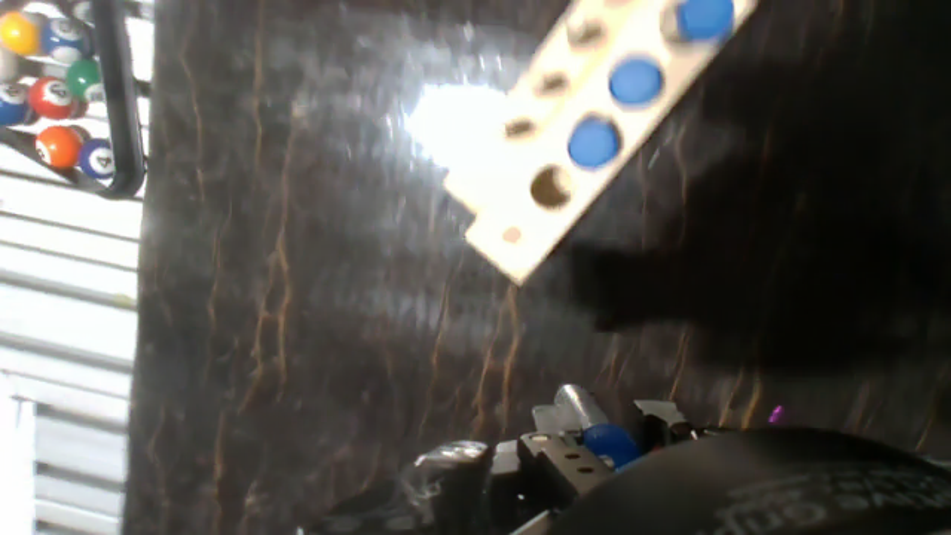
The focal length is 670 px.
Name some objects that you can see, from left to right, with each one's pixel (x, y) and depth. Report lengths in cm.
- white billiard ball: [9, 61]; 39.5 cm
- blue billiard ball: [15, 109]; 40.3 cm
- orange billiard ball: [18, 33]; 38.9 cm
- red billiard ball: [49, 97]; 39.5 cm
- orange billiard ball: [58, 147]; 40.2 cm
- blue billiard ball: [66, 40]; 39.1 cm
- green billiard ball: [83, 78]; 39.4 cm
- blue billiard ball: [95, 156]; 40.3 cm
- black billiard ball rack: [109, 31]; 39.4 cm
- wooden block with holes: [607, 73]; 29.0 cm

